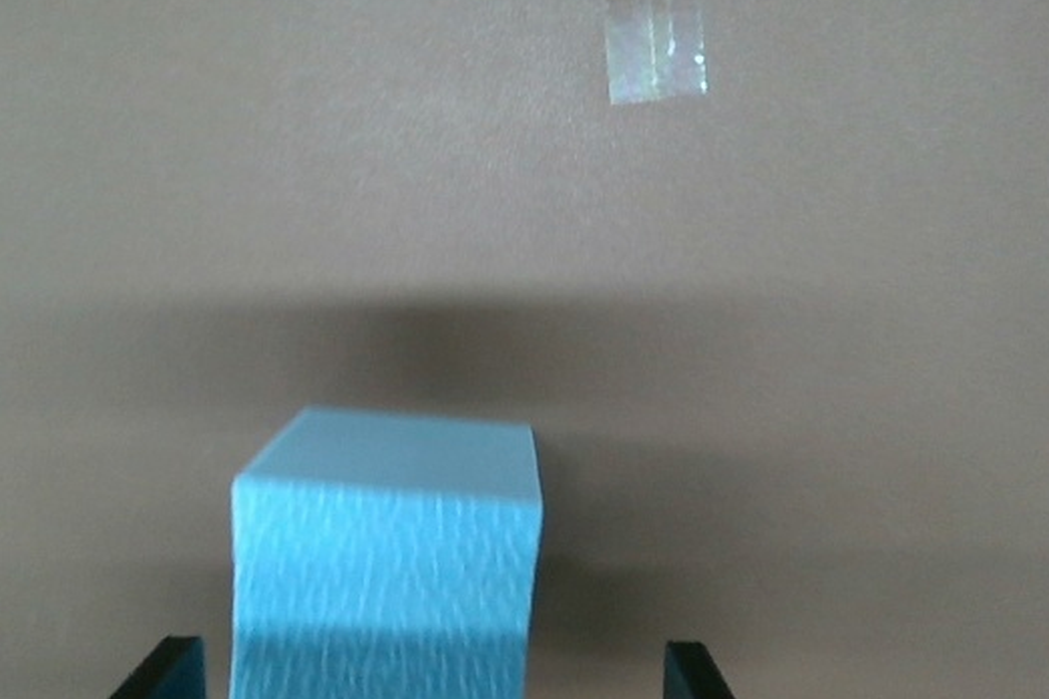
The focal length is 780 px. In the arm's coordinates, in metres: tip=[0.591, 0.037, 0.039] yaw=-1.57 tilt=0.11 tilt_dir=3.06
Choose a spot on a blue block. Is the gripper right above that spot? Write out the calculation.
Blue block: at (384, 619)
Where the gripper would land: (437, 656)
Offset right in the image ≈ -0.008 m
Offset up in the image ≈ 0.018 m
Image right, in the arm's axes = (cos(yaw), sin(yaw)) = (cos(-1.57), sin(-1.57)) = (0.001, -1.000)
Image up, in the arm's axes = (-sin(yaw), cos(yaw)) = (1.000, 0.001)
Move = offset right · image right + offset up · image up = -0.008 · (0.001, -1.000) + 0.018 · (1.000, 0.001) = (0.018, 0.008) m
Goal = tip + move = (0.591, 0.037) + (0.018, 0.008) = (0.609, 0.045) m
Length of the move = √(0.018² + 0.008²) = 0.01970 m
Lined up (within 0.02 m)? 0.01970 < 0.02, so yes
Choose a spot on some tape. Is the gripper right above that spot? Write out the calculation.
Tape: at (654, 39)
Where the gripper would land: (437, 656)
Offset right in the image ≈ 0.053 m
Offset up in the image ≈ 0.133 m
Image right, in the arm's axes = (cos(yaw), sin(yaw)) = (cos(-1.57), sin(-1.57)) = (0.001, -1.000)
Image up, in the arm's axes = (-sin(yaw), cos(yaw)) = (1.000, 0.001)
Move = offset right · image right + offset up · image up = 0.053 · (0.001, -1.000) + 0.133 · (1.000, 0.001) = (0.133, -0.053) m
Goal = tip + move = (0.591, 0.037) + (0.133, -0.053) = (0.724, -0.016) m
Length of the move = √(0.133² + (-0.053)²) = 0.143 m
Lined up (within 0.02 m)? 0.143 ≥ 0.02, so no
